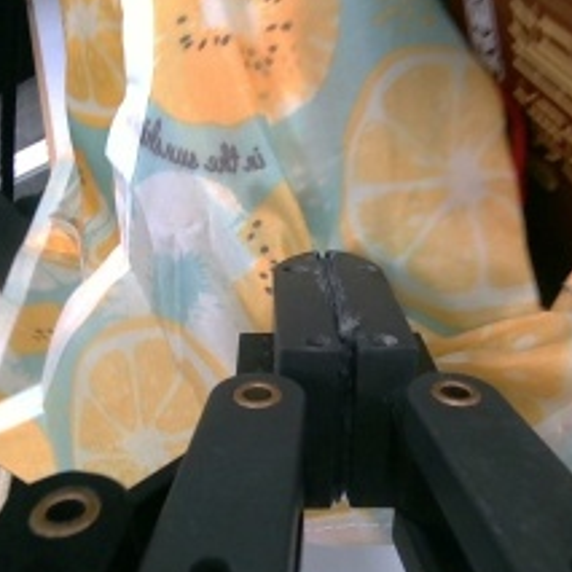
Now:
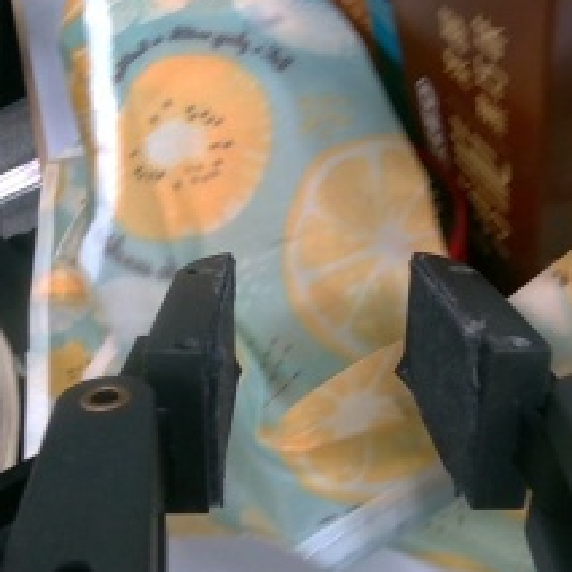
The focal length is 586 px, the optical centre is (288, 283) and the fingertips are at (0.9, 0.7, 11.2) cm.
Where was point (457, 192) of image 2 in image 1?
[517, 107]
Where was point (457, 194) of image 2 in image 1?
[516, 111]
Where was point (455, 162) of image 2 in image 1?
[514, 67]
